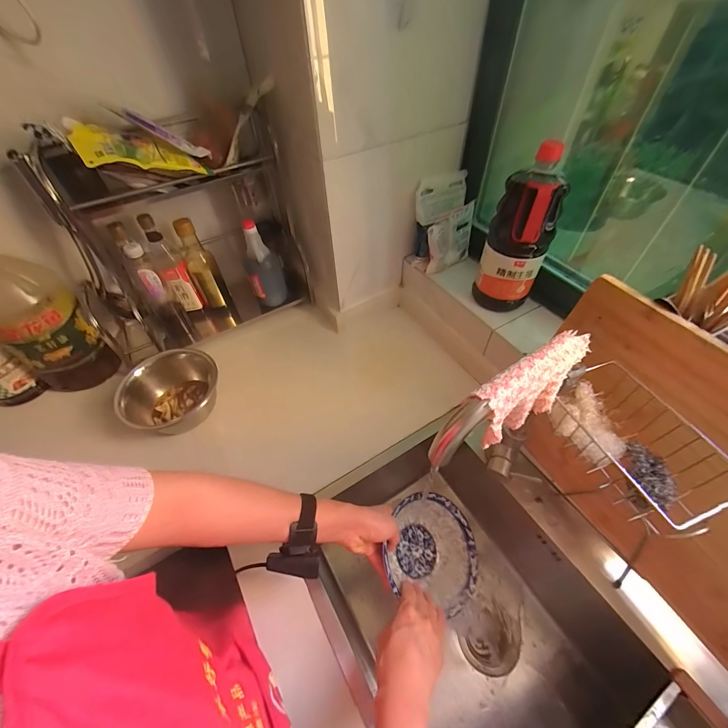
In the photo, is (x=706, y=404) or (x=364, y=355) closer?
(x=706, y=404)

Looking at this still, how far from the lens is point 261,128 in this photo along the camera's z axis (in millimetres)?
639

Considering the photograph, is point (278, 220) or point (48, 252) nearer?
point (48, 252)

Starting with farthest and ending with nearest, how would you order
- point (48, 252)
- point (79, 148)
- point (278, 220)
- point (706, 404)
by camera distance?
point (278, 220) → point (48, 252) → point (79, 148) → point (706, 404)

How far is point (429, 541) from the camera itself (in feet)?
1.944

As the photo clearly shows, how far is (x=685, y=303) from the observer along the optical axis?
15.31 inches

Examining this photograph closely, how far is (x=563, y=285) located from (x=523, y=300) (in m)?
0.075

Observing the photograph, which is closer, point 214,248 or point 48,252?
point 48,252

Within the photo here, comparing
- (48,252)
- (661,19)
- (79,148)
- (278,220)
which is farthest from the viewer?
(661,19)

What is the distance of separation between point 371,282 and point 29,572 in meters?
0.749

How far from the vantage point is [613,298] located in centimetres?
42.1

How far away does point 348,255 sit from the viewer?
774 millimetres

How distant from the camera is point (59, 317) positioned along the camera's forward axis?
64.5 centimetres

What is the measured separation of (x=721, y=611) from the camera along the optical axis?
0.402 metres

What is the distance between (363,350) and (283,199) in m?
0.418

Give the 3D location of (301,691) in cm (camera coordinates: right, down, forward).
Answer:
(-8.0, 42.2, 42.8)

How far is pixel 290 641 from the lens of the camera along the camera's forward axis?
45.4 cm

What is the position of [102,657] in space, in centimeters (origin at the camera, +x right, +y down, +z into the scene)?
(-15.7, 17.6, 20.0)

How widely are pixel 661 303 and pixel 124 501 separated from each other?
60.4 centimetres

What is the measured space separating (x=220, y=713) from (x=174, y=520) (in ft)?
0.552

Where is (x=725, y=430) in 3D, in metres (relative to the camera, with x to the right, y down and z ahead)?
(0.396, 0.073, 0.364)

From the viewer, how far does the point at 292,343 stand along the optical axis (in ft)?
2.882

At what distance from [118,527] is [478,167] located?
839 millimetres
